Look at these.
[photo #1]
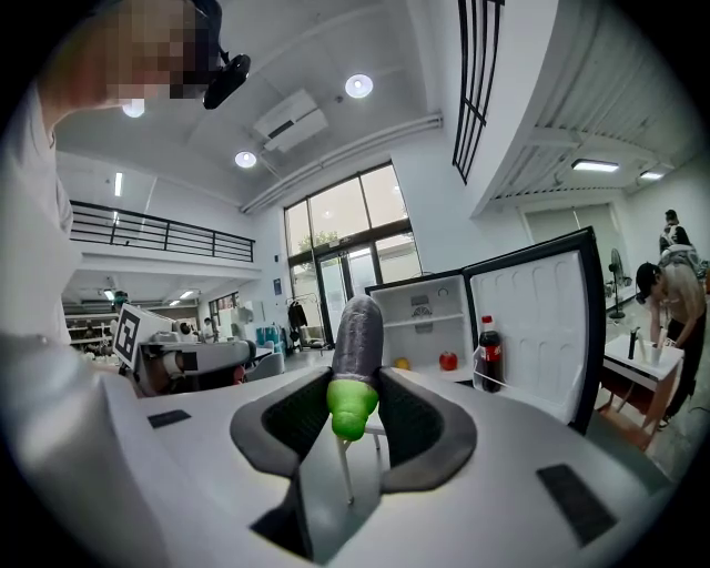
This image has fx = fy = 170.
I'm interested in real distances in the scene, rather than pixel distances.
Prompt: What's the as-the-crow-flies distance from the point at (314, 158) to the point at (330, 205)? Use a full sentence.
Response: The point at (314, 158) and the point at (330, 205) are 4.4 feet apart.

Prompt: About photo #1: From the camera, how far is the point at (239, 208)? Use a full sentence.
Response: Looking through the camera, the point at (239, 208) is about 14.5 feet away.

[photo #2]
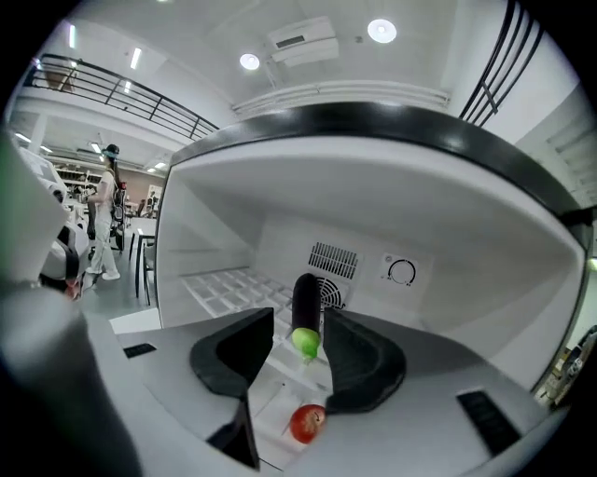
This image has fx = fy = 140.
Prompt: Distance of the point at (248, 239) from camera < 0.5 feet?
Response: Nope

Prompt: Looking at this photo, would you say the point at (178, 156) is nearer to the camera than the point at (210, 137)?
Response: Nope

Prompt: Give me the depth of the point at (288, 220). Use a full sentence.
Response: From the lens, the point at (288, 220) is about 1.0 feet away.

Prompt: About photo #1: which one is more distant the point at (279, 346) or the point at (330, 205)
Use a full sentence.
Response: Between the point at (279, 346) and the point at (330, 205), the object deeper in the scene is the point at (330, 205).

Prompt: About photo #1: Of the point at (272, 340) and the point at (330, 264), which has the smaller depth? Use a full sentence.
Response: Of the point at (272, 340) and the point at (330, 264), the lower depth value goes to the point at (272, 340).

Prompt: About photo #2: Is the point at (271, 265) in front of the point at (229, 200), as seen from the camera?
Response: Nope

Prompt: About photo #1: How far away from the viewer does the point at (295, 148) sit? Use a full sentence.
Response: Judging by eye, the point at (295, 148) is 11.8 feet from the camera.

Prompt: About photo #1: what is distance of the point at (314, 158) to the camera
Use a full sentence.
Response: The scene depth at the point at (314, 158) is 12.2 feet.

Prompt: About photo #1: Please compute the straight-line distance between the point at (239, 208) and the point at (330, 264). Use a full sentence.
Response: From the point at (239, 208) to the point at (330, 264) it is 11.8 feet.

